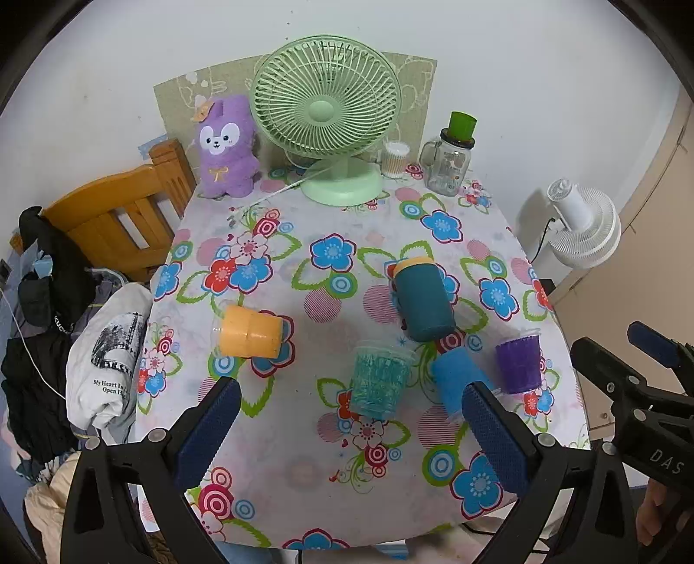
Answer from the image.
Is the spot at (423, 525) further back in the scene than the spot at (443, 232)?
No
Is the spot at (432, 347) out past 0.6 m from the camera?
No
Compute the depth of the spot at (232, 113) in camera coordinates. (Unit: metres)
0.389
The spot at (289, 172) or the spot at (371, 381): which one is farther away from the camera?
spot at (289, 172)
Find the distance between the spot at (203, 146) and the camera. (Unit: metres)
0.412
